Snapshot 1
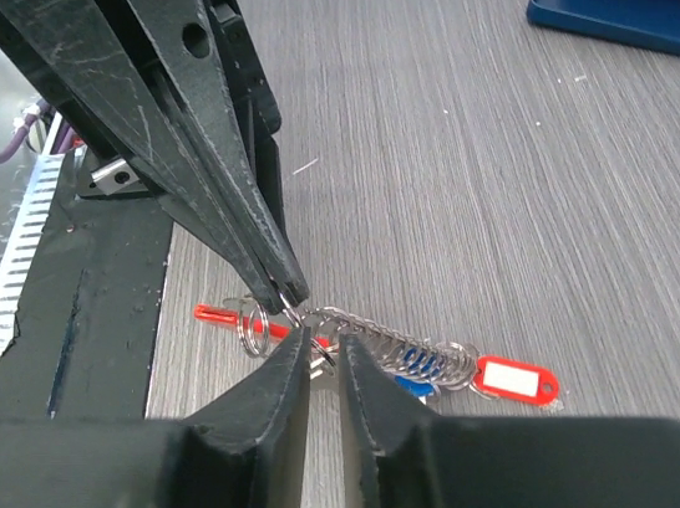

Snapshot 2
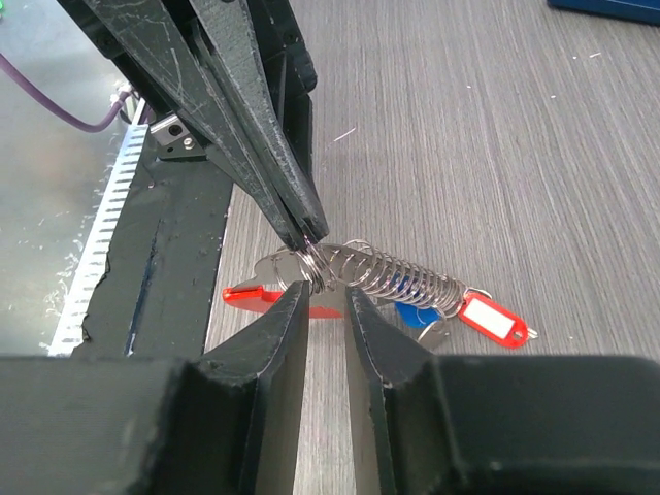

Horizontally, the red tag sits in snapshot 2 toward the right.
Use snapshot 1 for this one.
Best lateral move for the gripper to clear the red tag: left.
